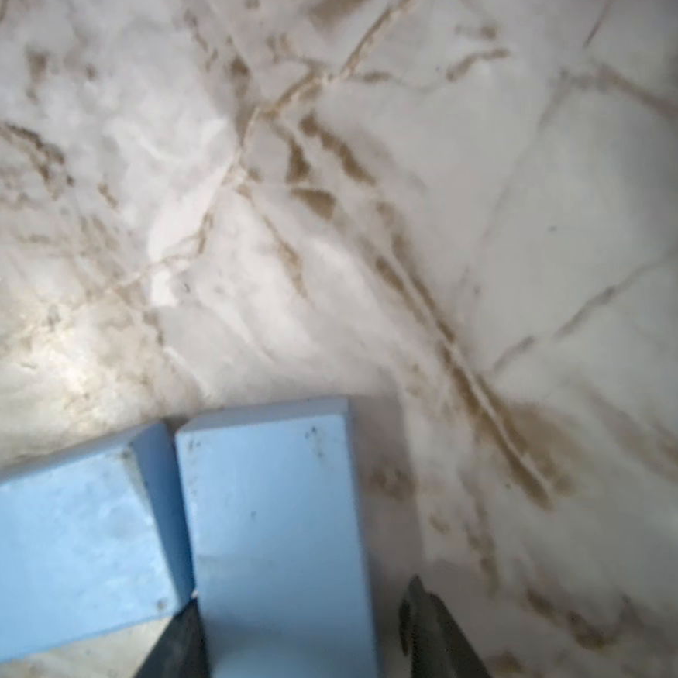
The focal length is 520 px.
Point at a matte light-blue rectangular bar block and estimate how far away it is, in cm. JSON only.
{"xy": [267, 461], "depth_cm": 8.3}
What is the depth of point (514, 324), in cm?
9.3
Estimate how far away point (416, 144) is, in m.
0.093
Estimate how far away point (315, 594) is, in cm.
8.4
